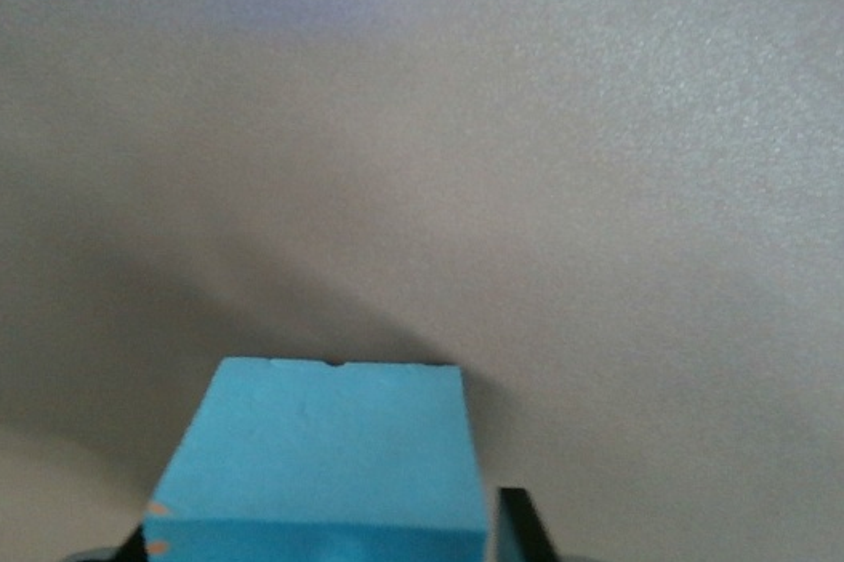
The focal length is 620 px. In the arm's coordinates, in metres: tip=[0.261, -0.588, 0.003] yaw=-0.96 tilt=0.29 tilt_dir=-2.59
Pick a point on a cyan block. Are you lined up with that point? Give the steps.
Cyan block: at (314, 527)
Where the gripper would land: (353, 497)
Gap right in the picture ~ -0.001 m
Gap up in the picture ~ 0.046 m, after correcting for the viewing angle (in raw pixels, the point is below the landing spot)
Picture right, in the arm's axes = (cos(yaw), sin(yaw)) = (cos(-0.96), sin(-0.96)) = (0.574, -0.819)
Picture up, in the arm's axes = (-sin(yaw), cos(yaw)) = (0.819, 0.574)
Move = gap right * picture right + gap up * picture up = -0.001 * (0.574, -0.819) + 0.046 * (0.819, 0.574) = (0.037, 0.027) m
Goal = tip + move = (0.261, -0.588) + (0.037, 0.027) = (0.298, -0.561) m
Distance to move = sqrt(0.037**2 + 0.027**2) = 0.046 m
Lined up (within 0.02 m)? 0.046 >= 0.02, so no
